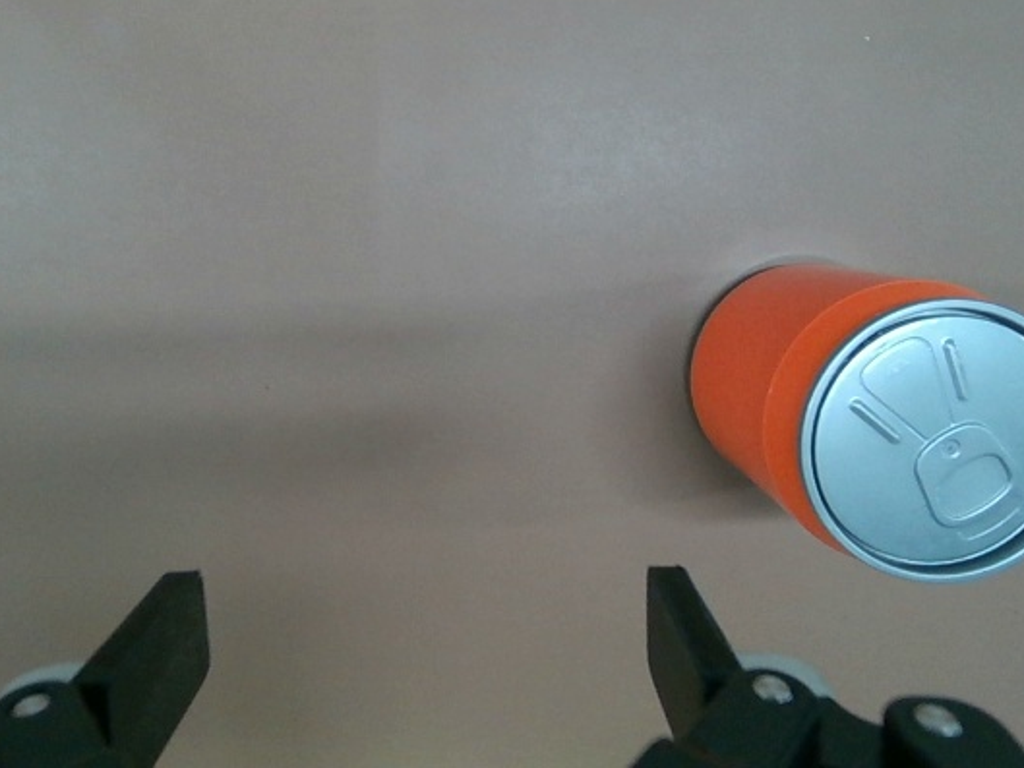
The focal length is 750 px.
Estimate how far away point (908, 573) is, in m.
0.44
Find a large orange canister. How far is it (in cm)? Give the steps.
Position in the image: (904, 411)
Endpoints: (826, 540), (954, 284)
Size in the image = sqrt((954 - 826)^2 + (540 - 284)^2) = 286 px
Actual size ≈ 16.8 cm
Depth = focal length * actual size / size in the image = 750 * 16.8 / 286 = 44.1 cm
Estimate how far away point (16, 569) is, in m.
0.65
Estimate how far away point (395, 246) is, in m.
0.61
